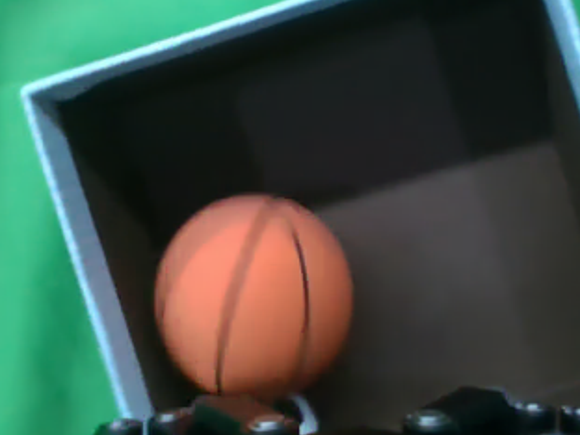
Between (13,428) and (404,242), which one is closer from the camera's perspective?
(404,242)

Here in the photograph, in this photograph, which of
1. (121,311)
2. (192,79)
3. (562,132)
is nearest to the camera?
(121,311)

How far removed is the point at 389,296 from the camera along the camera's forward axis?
0.962 feet

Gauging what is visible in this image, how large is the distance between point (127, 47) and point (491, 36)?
13.0 centimetres

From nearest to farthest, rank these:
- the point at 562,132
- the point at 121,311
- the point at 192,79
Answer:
the point at 121,311
the point at 562,132
the point at 192,79

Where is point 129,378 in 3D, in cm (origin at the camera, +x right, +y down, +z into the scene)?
(-4.1, 4.1, 22.1)

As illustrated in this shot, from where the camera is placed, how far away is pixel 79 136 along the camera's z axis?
26.5 cm

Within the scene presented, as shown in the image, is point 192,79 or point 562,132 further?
point 192,79

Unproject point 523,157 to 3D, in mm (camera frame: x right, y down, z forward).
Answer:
(81, -21, 286)

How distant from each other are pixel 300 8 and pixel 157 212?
95 mm

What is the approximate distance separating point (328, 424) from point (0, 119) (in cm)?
16.0

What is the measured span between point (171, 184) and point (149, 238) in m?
0.022

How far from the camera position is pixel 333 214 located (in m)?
0.295

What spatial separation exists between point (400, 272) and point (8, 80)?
157 mm

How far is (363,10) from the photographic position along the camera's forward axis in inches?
11.20

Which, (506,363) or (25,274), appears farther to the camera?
(25,274)

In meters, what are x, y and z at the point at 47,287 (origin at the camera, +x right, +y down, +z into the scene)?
(-0.086, 0.025, 0.313)

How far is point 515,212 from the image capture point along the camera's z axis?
0.287 metres

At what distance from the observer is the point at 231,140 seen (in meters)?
0.299

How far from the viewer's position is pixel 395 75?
0.290 meters

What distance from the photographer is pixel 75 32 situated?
30.8 centimetres

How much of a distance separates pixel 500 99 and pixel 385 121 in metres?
0.041

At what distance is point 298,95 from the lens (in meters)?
0.294
